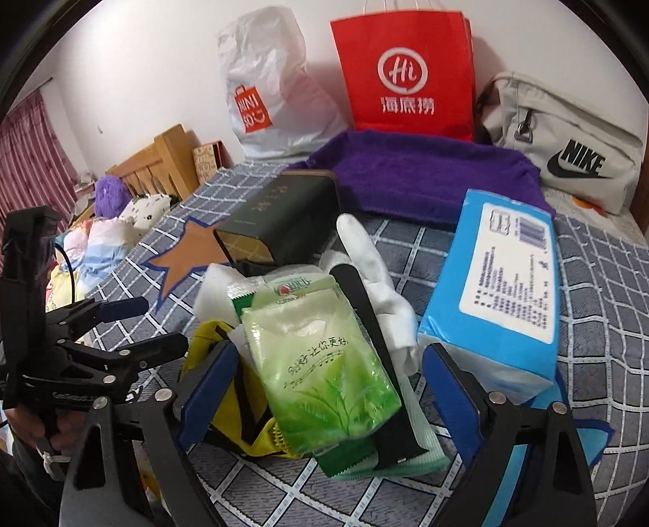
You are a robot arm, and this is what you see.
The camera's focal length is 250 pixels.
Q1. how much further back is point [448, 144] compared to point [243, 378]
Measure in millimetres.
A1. 197 millimeters

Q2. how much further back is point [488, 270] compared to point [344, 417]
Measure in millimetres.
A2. 39 millimeters

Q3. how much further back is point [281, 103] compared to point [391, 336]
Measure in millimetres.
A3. 220 millimeters

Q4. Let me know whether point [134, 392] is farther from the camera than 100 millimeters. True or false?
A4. true

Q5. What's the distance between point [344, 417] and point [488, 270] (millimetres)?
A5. 118 millimeters

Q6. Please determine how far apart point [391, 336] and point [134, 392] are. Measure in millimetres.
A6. 241 millimeters

